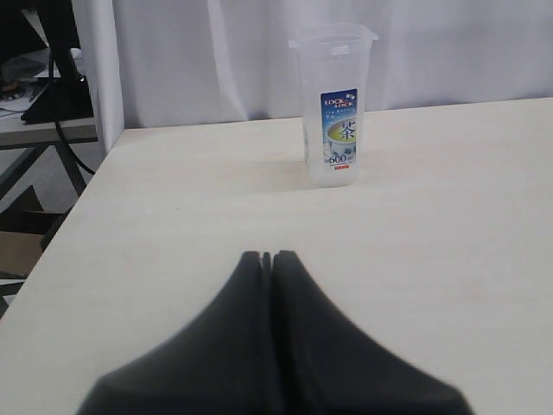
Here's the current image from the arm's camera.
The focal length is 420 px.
0.48 m — is pixel (489, 77) closer than that to the camera? Reply YES or NO.
Answer:
NO
Looking at this photo, would you say pixel (199, 208) is nearer to the camera than pixel (471, 67)? Reply YES or NO.
Answer:
YES
Work out whether pixel (174, 189) or pixel (502, 41) is the more distant one.
Answer:
pixel (502, 41)
